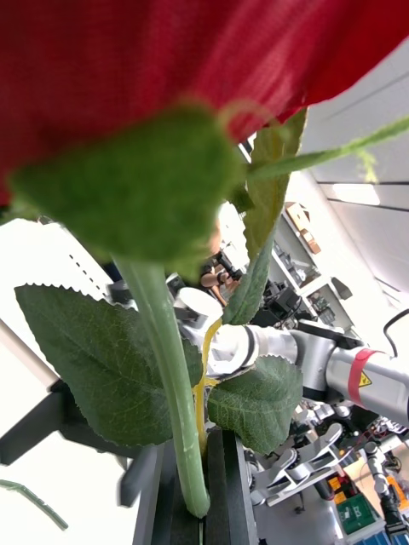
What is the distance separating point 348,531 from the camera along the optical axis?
3882 millimetres

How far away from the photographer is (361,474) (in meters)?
4.589

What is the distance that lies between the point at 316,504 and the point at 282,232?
383.0 centimetres

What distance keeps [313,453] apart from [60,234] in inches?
80.31

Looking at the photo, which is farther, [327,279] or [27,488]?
[327,279]

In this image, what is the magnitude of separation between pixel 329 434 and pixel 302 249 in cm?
398.0

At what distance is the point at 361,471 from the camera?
460.1 cm

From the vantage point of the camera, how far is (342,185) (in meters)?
4.878

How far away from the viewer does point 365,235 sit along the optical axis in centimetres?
521.7

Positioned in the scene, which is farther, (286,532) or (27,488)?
(286,532)

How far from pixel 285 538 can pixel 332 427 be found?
141.6 centimetres

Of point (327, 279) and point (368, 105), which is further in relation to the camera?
point (327, 279)

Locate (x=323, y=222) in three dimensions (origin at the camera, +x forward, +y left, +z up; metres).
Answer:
(5.574, -2.016, 0.839)

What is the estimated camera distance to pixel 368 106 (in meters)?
3.411

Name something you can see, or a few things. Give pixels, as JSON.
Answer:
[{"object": "red rose", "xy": [204, 76]}]

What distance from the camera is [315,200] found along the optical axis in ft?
18.098

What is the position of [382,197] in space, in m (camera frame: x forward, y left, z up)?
(4.178, -2.259, 0.955)

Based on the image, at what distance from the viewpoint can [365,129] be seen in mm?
3689
